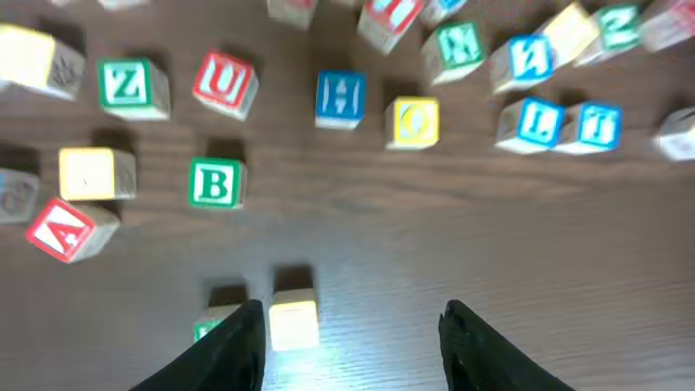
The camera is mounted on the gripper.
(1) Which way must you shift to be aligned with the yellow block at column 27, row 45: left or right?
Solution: left
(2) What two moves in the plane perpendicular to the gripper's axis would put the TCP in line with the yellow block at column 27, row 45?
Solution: left: 18.9 cm, then up: 6.1 cm
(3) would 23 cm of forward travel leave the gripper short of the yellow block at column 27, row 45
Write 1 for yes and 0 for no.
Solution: 0
